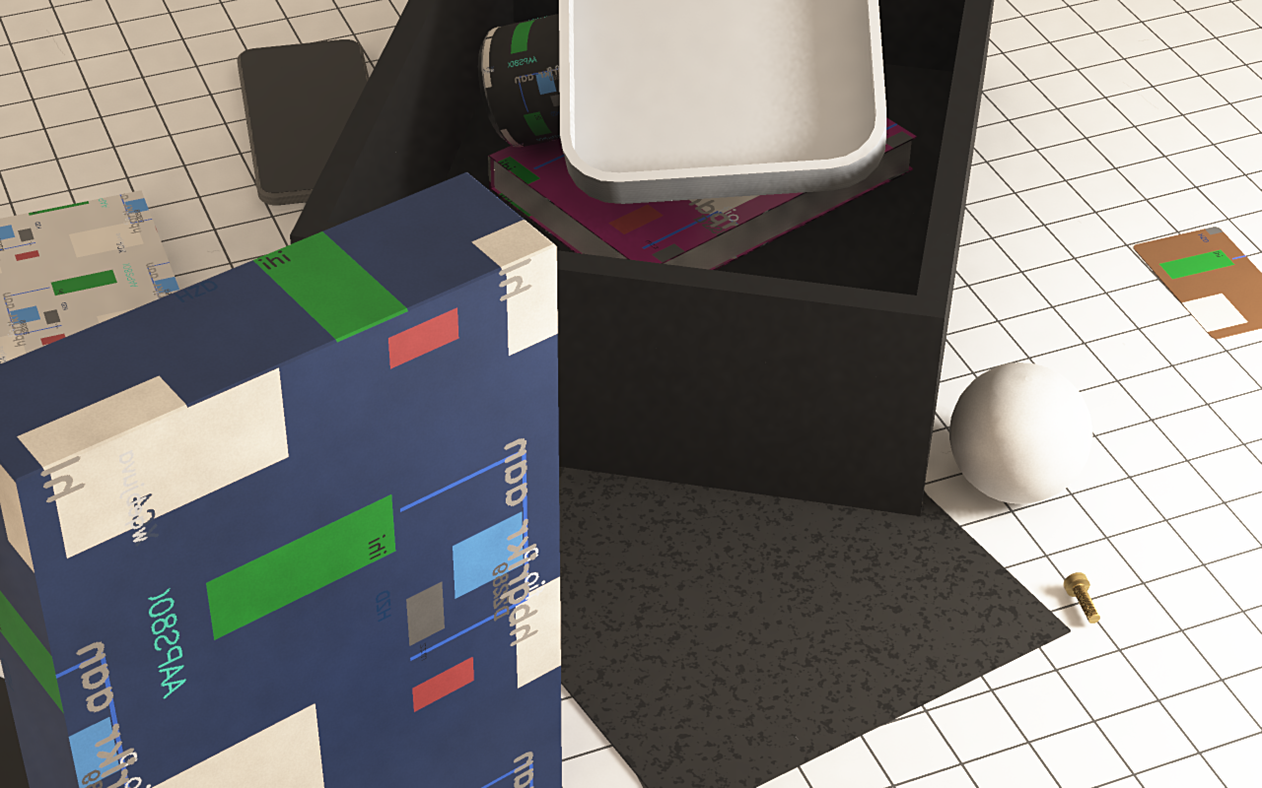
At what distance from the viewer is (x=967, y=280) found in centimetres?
128.1

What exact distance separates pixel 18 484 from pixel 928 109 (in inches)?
30.78

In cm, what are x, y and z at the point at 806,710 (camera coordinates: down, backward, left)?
(13.8, -104.3, -7.6)

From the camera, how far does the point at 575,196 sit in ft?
4.23

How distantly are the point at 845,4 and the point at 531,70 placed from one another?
0.555 feet

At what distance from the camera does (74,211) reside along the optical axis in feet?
4.25

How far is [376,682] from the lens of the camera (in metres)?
0.89

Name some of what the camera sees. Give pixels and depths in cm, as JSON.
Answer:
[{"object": "bolt", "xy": [1080, 591], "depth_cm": 109.2}, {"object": "ball", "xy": [1020, 432], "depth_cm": 110.3}]

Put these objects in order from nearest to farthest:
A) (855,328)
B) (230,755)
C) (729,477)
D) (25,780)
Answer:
(230,755), (25,780), (855,328), (729,477)

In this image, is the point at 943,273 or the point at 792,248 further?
the point at 792,248

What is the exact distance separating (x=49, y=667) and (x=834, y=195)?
0.64 meters

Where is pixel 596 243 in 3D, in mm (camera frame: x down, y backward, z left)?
(-79, -1270, 18)

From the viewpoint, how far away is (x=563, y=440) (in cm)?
115.0

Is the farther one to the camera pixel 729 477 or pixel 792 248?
pixel 792 248

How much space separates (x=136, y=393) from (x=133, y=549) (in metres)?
0.05

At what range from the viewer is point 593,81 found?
1.23 metres

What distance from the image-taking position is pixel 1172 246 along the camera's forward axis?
4.279ft

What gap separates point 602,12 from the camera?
1247 millimetres
